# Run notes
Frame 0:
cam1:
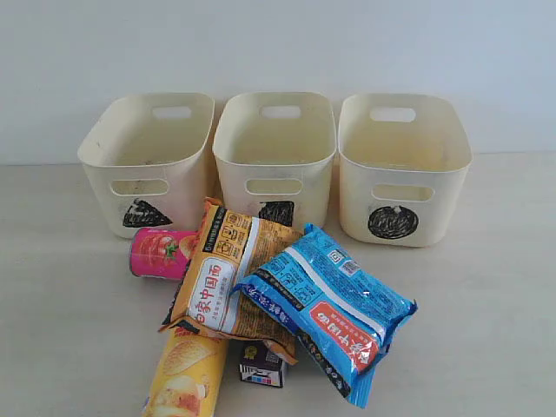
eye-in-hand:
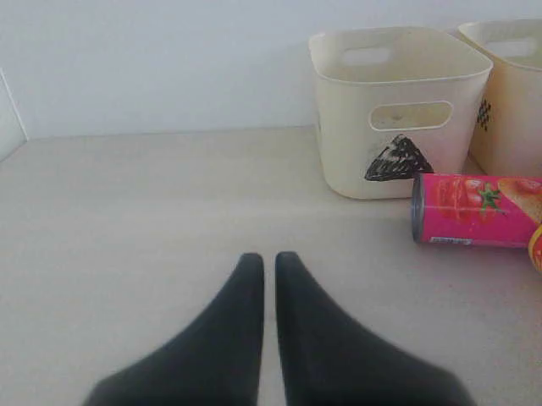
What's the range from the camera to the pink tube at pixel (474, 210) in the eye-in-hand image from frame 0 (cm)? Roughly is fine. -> Approximately 36 centimetres.
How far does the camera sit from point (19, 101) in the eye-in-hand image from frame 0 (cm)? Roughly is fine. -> Approximately 70 centimetres.
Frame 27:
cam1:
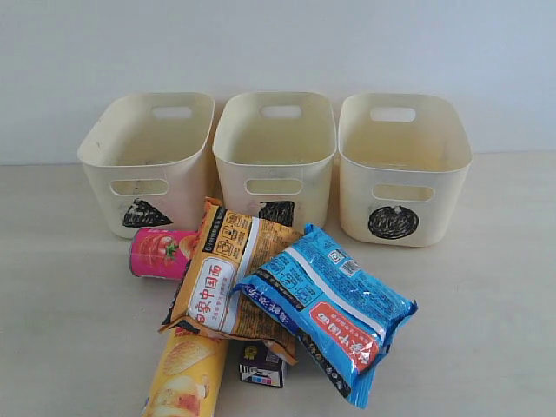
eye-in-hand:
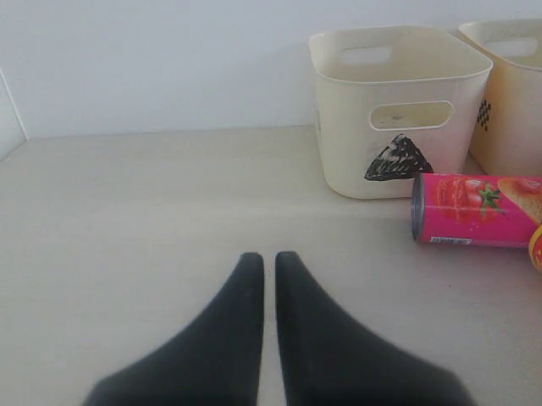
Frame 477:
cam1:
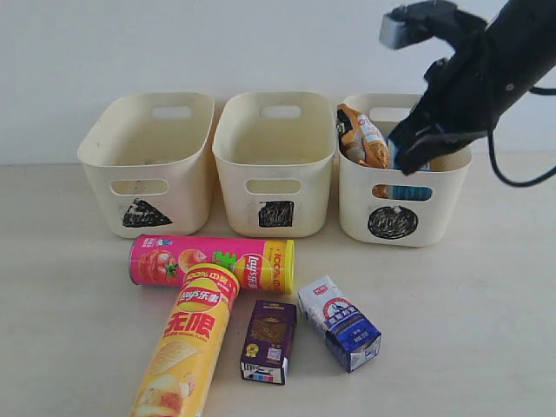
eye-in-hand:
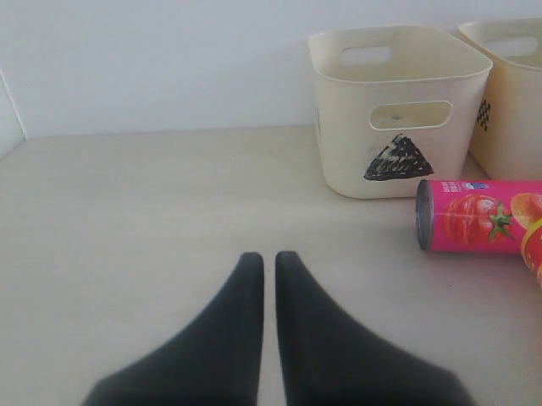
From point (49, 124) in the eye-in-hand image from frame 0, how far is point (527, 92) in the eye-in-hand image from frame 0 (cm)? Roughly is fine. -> Approximately 70 centimetres.
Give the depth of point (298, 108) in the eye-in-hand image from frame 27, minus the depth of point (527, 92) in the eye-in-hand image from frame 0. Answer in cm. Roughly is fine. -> 26 centimetres.
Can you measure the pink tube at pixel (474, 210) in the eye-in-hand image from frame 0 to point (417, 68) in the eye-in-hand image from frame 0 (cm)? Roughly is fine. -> Approximately 31 centimetres.
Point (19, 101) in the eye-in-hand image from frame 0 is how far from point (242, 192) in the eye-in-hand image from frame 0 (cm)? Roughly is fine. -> Approximately 45 centimetres.
